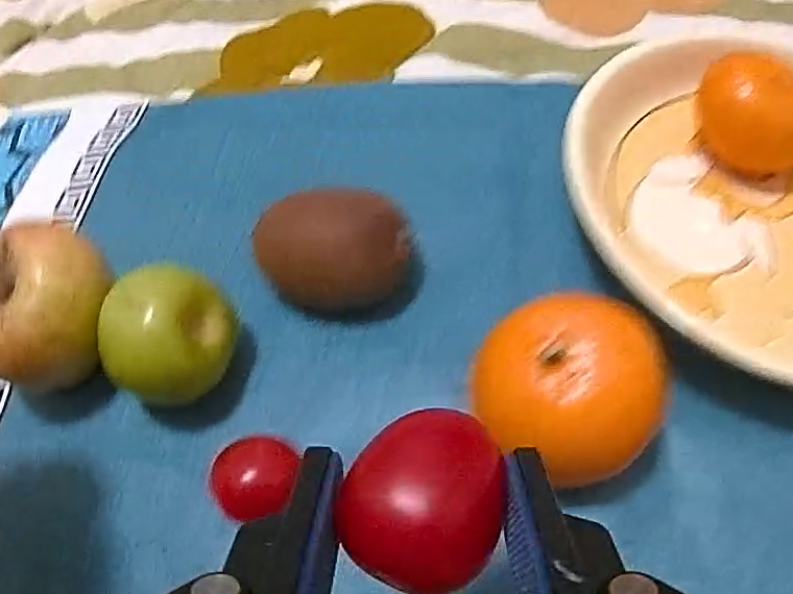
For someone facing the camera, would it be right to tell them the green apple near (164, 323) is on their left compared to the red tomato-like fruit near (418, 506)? No.
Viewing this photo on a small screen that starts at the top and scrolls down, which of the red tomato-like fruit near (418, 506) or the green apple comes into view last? The red tomato-like fruit.
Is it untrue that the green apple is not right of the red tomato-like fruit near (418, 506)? No.
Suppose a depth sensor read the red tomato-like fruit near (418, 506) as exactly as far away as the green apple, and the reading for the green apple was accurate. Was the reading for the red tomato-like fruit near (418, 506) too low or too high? Too high.
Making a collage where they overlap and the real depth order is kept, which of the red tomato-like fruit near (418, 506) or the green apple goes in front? The red tomato-like fruit.
